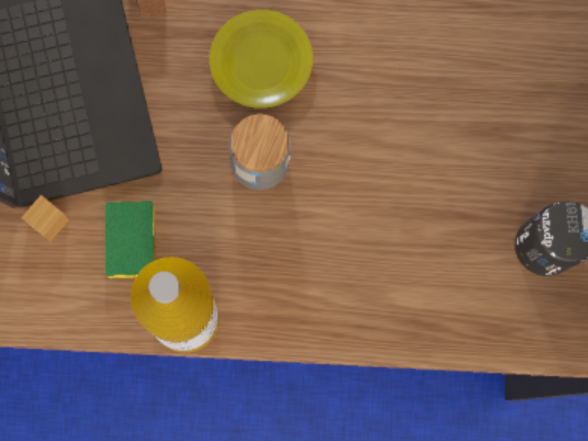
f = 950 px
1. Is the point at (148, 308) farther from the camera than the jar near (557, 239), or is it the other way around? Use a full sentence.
For the point at (148, 308) versus the jar near (557, 239), the deeper object is the jar near (557, 239).
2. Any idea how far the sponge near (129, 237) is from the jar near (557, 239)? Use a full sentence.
Measured point to point, the sponge near (129, 237) and the jar near (557, 239) are 0.54 metres apart.
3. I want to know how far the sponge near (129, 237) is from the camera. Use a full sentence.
The camera sees the sponge near (129, 237) at a depth of 1.25 metres.
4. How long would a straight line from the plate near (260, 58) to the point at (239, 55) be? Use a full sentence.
The real-world distance between the plate near (260, 58) and the point at (239, 55) is approximately 0.03 metres.
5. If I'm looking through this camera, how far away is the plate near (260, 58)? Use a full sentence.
Judging by eye, the plate near (260, 58) is 1.33 metres from the camera.
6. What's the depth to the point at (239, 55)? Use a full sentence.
The point at (239, 55) has a depth from the camera of 1.33 metres.
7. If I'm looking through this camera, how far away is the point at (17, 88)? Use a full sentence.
The camera sees the point at (17, 88) at a depth of 1.30 metres.
